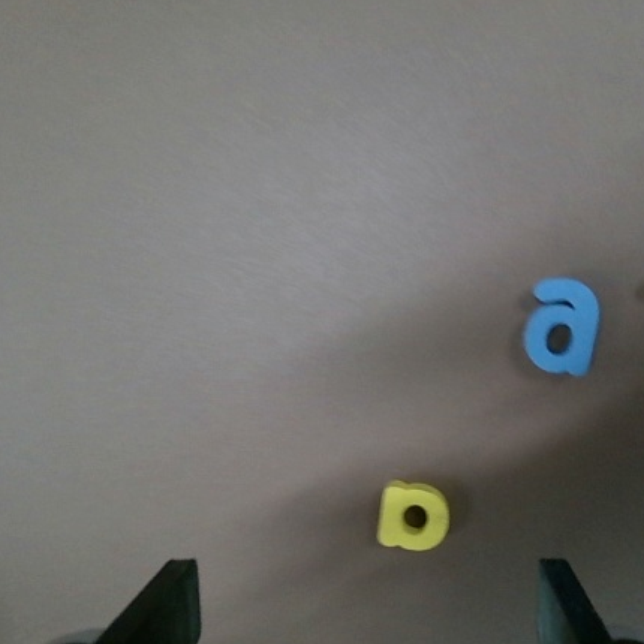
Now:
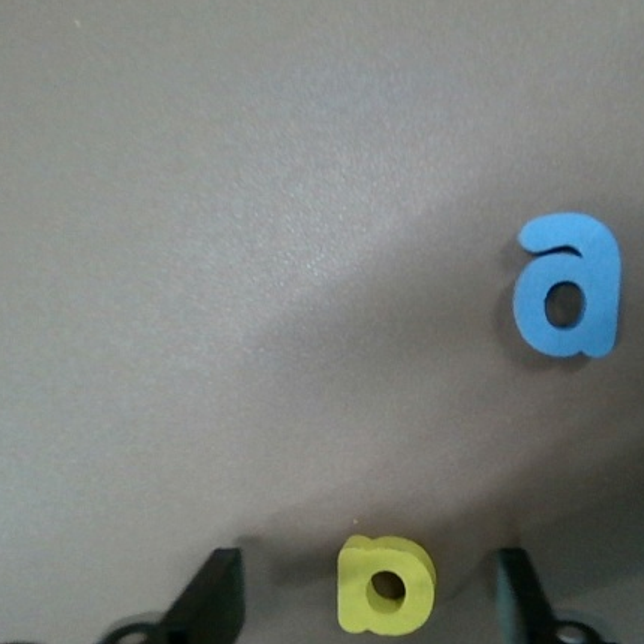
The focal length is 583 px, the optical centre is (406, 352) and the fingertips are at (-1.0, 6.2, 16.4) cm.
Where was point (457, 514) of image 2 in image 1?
[470, 470]
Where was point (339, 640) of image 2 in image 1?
[374, 552]
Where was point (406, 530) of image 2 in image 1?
[431, 478]
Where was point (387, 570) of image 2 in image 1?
[417, 504]
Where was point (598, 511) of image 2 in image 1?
[566, 477]
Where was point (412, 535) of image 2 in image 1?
[436, 482]
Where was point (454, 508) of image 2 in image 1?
[468, 466]
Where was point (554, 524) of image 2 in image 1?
[537, 483]
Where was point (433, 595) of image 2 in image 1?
[448, 524]
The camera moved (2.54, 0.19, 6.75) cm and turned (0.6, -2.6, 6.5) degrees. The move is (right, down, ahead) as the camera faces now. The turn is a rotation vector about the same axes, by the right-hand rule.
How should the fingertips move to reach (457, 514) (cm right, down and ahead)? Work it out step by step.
Match in image 1: (470, 470)
Lens distortion: small
With the camera's turn undone = (470, 470) rotated by (-0.6, 2.6, -6.5) degrees = (510, 468)
Disparity in x = 510 - 457 = 53 px
Pixels from centre = 510 - 406 = 104 px
Depth = (focal length × move right - pixels from centre × move ahead) / disparity = (583 × 2.54 - 104 × 6.75) / 53 = (1480.82 - 702) / 53 = 778.82 / 53 = 14.7 cm
Right of the camera = (x - centre x) × depth / focal length = (457 - 406) × 14.7 / 583 = 1.3 cm
Down from the camera = (y - centre y) × depth / focal length = (514 - 352) × 14.7 / 583 = 4.1 cm
From the fingertips = (right, down, depth) - fingertips = (1.3, 4.1, 14.7) - (-1.0, 6.2, 16.4) = (2.3, -2.1, -1.7) cm
Between the fingers? no
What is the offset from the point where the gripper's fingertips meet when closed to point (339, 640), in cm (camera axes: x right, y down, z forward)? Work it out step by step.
Match in image 1: (374, 552)
Lens distortion: small
With the camera's turn undone = (374, 552) rotated by (-0.6, 2.6, -6.5) degrees = (424, 560)
Disparity in x = 424 - 339 = 85 px
Pixels from centre = 424 - 406 = 18 px
Depth = (focal length × move right - pixels from centre × move ahead) / disparity = (583 × 2.54 - 18 × 6.75) / 85 = (1480.82 - 121.5) / 85 = 1359.32 / 85 = 16.0 cm
Right of the camera = (x - centre x) × depth / focal length = (339 - 406) × 16.0 / 583 = -1.8 cm
Down from the camera = (y - centre y) × depth / focal length = (640 - 352) × 16.0 / 583 = 7.9 cm
From the fingertips = (right, down, depth) - fingertips = (-1.8, 7.9, 16.0) - (-1.0, 6.2, 16.4) = (-0.8, 1.7, -0.4) cm
Between the fingers? maybe
